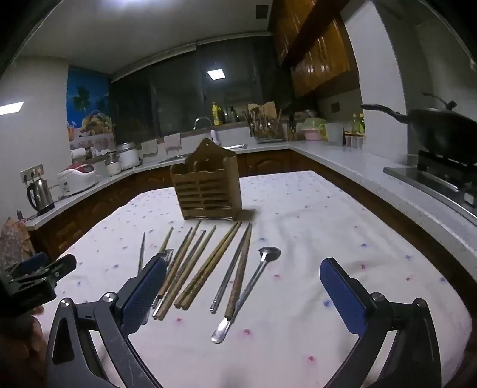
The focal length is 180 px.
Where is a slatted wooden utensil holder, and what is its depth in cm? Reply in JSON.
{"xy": [206, 184], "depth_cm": 38.8}
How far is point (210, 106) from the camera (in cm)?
188.7
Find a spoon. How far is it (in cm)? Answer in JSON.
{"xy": [270, 253], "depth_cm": 27.4}
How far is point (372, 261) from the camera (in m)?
0.206
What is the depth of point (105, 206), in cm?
110.0
